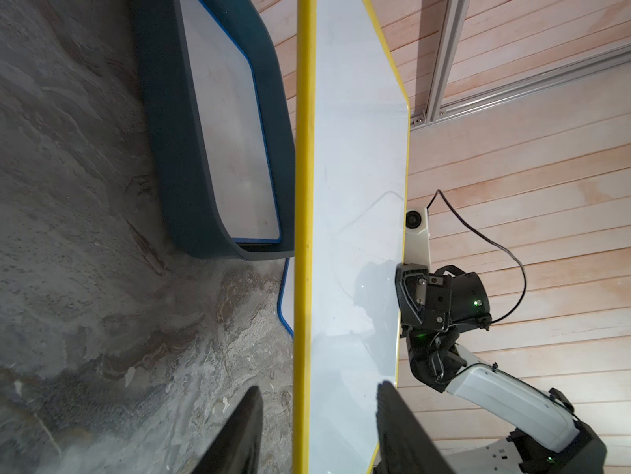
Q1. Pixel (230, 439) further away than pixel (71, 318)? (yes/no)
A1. No.

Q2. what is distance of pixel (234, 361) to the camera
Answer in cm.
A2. 31 centimetres.

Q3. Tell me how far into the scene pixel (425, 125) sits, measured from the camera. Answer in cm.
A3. 78 centimetres.

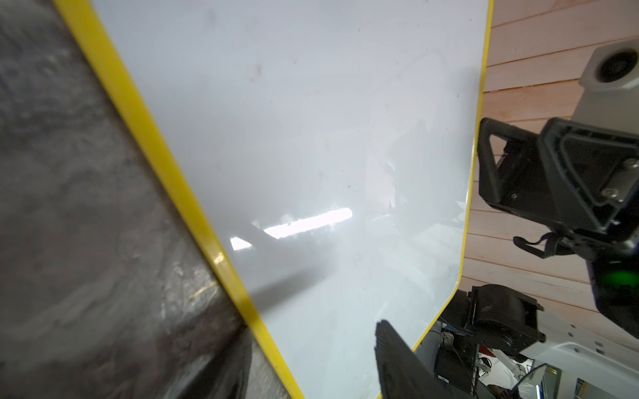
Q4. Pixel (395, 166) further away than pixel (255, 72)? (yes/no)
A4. Yes.

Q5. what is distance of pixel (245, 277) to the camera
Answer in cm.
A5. 9 centimetres.

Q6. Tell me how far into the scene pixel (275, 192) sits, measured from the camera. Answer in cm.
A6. 9 centimetres.

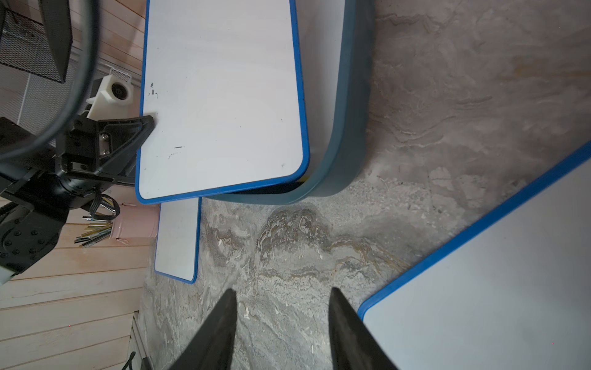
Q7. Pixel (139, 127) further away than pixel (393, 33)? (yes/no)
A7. Yes.

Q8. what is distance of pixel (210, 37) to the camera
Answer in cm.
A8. 21 centimetres.

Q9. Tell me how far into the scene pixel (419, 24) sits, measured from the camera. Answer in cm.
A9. 17 centimetres.

